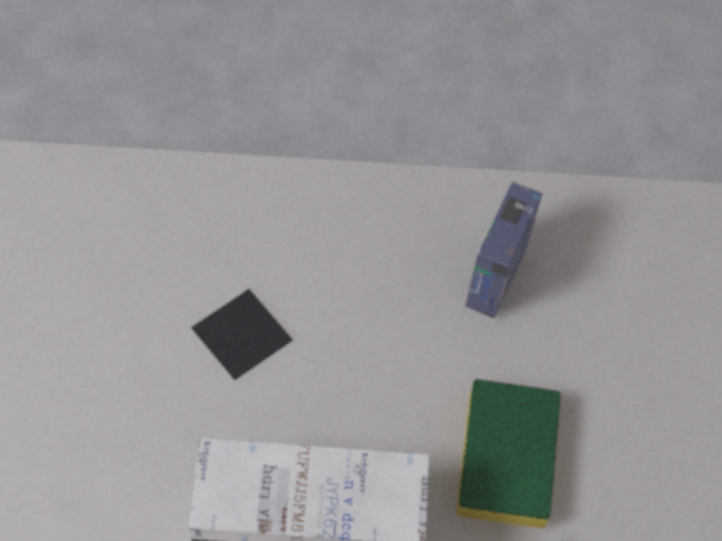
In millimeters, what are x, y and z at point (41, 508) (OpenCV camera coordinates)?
(-240, 179, 1205)

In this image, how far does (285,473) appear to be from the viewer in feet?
3.69

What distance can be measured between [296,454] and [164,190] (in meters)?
0.31

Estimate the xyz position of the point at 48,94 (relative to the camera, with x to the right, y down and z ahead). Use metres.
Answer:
(-0.425, -0.240, 2.199)

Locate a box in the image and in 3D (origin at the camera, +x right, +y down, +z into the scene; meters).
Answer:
[309, 512], at (-0.035, 0.168, 1.113)

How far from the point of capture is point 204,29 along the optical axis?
2264 mm

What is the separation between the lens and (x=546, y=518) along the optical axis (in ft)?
3.93

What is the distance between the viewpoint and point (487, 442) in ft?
4.01

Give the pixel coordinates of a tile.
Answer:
(241, 334)

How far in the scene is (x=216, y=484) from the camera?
111.9 cm

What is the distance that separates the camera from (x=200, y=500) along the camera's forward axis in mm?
1113

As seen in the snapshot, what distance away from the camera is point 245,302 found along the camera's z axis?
1295 millimetres

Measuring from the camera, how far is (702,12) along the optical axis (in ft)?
7.62

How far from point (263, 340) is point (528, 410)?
217mm
